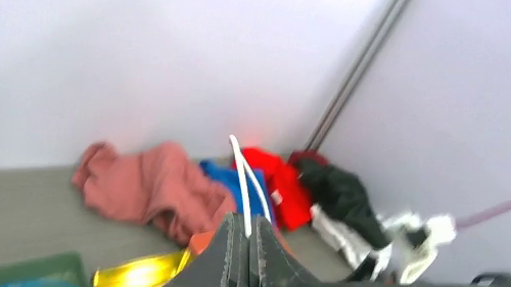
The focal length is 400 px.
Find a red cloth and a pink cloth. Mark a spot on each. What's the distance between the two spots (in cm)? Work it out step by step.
Red cloth: at (290, 198), depth: about 89.7 cm
Pink cloth: at (158, 187), depth: about 71.8 cm
Difference across the image: about 25.3 cm
Depth difference = 89.7 - 71.8 = 17.9 cm
Straight-line distance = sqrt(difference across the image^2 + depth difference^2) = sqrt(25.3^2 + 17.9^2) = 31.0 cm
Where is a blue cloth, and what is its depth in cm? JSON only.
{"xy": [227, 177], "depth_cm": 86.7}
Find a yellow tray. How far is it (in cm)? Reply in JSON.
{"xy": [145, 274], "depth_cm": 66.2}
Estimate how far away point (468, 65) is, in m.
0.772
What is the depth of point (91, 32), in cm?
62.9
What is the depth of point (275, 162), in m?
0.978
